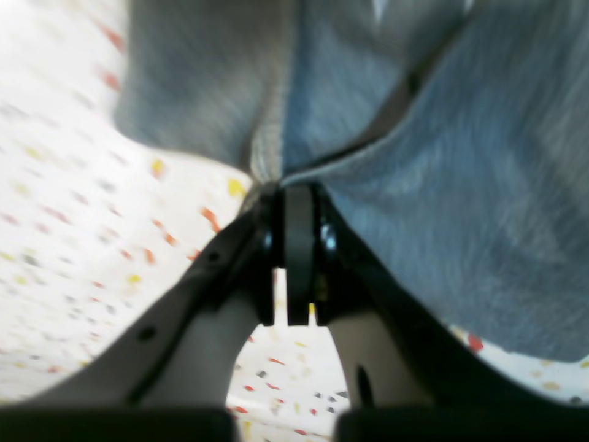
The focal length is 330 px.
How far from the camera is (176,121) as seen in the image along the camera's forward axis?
164 mm

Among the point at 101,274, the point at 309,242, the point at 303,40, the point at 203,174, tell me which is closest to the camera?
the point at 309,242

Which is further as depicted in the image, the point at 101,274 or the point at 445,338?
the point at 101,274

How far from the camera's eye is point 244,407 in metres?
0.285

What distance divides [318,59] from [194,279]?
10.4cm

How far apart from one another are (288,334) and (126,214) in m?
0.133

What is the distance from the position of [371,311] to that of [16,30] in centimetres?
20.8

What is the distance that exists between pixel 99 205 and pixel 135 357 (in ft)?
0.581

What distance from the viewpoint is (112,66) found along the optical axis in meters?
0.160

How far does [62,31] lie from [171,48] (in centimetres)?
5.6

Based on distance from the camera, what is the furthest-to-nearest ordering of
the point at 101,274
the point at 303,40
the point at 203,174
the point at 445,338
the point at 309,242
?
the point at 101,274
the point at 203,174
the point at 303,40
the point at 309,242
the point at 445,338

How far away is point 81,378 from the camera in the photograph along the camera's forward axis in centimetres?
5.4

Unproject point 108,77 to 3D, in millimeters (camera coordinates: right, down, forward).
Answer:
(-91, -71, 163)

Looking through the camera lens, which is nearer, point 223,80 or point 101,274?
point 223,80

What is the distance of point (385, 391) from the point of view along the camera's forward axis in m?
0.066

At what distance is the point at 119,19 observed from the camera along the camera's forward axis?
0.148 meters

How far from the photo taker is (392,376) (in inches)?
2.45

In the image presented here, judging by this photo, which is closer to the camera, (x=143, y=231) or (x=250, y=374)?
(x=143, y=231)

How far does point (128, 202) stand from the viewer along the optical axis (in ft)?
0.656

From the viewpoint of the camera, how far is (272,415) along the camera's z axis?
0.283 m

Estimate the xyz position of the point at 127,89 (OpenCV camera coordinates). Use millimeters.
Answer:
(-83, -65, 164)

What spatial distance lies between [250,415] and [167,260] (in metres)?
0.168

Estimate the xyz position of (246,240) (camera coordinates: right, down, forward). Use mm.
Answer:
(-13, 5, 93)
